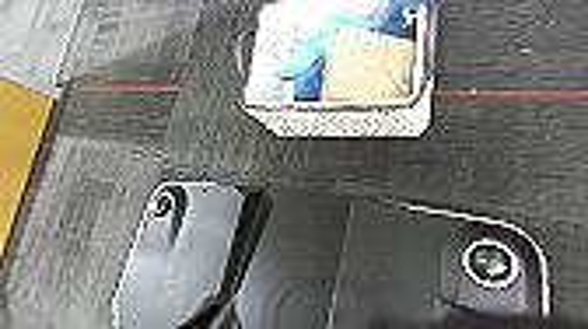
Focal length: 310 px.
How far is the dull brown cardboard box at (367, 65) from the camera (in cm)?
60.1
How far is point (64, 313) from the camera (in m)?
1.049
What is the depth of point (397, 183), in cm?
68.3
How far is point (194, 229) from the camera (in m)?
0.554
